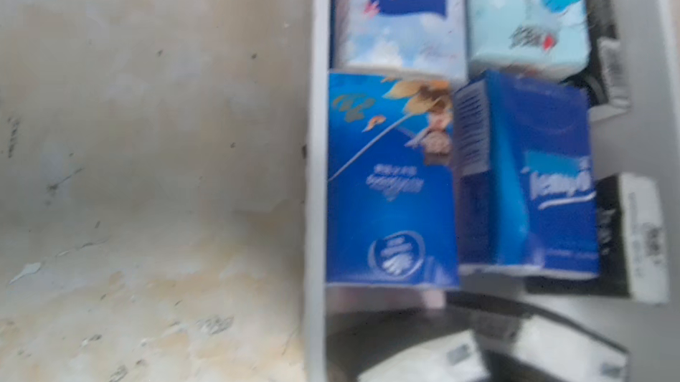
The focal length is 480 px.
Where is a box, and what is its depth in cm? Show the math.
Location: (527, 191)
Endpoints: (523, 76), (529, 274)
Span in the image = √((529 − 523)² + (274 − 76)²) = 198 px
Physical span ≈ 7.3 cm
Distance from the camera = focal length × physical span / span in the image = 480 × 7.3 / 198 = 17.7 cm
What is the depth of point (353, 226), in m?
0.17
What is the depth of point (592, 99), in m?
0.21
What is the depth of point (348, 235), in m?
0.17
